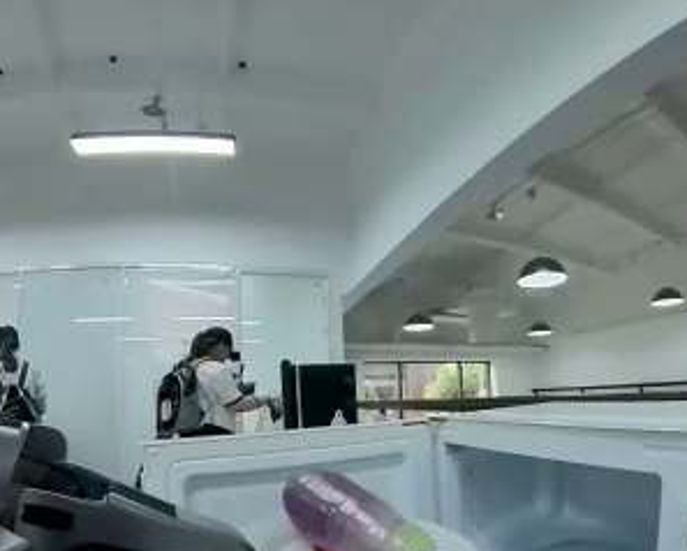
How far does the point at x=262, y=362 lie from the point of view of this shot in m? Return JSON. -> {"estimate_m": 3.53}
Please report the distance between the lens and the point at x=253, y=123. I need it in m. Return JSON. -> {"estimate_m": 3.44}
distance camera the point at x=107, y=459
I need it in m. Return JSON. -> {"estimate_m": 2.89}
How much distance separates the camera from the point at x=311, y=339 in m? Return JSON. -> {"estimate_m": 3.68}
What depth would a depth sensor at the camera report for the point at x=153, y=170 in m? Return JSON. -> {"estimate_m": 3.68}
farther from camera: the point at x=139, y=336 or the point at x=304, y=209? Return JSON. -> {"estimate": "point at x=304, y=209"}
